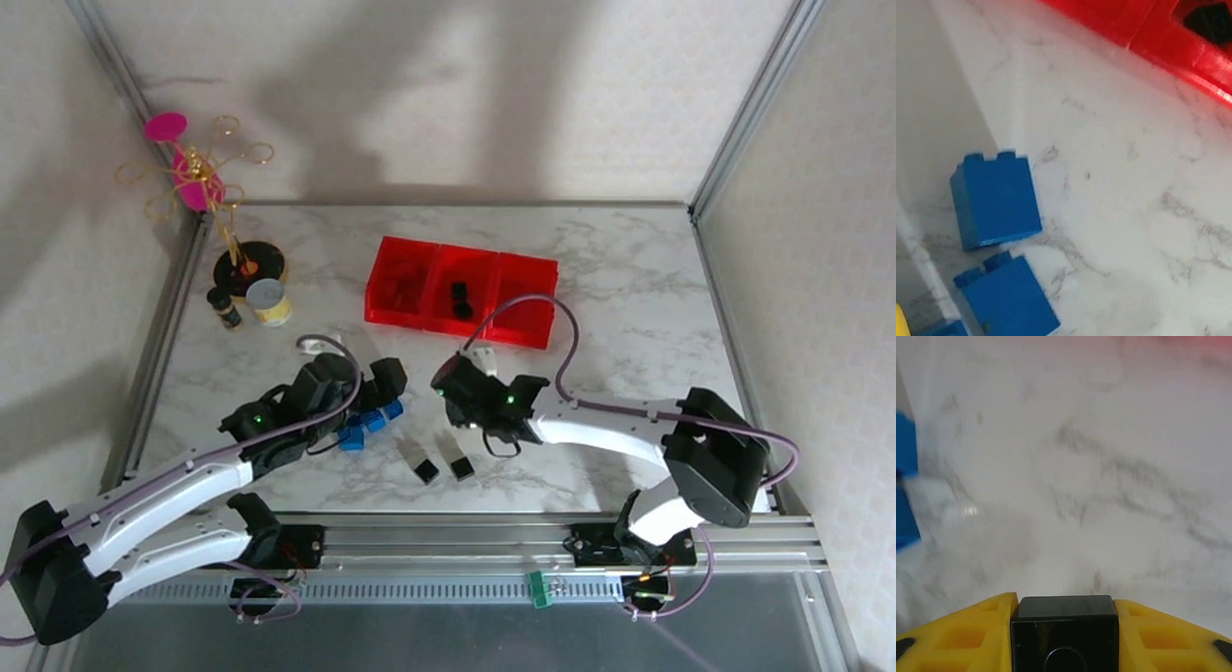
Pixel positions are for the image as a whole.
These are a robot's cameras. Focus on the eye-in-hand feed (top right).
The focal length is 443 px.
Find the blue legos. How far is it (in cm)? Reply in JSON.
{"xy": [997, 197], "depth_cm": 20.4}
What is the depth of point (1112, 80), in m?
0.293
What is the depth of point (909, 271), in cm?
20.6
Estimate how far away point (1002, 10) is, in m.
0.262
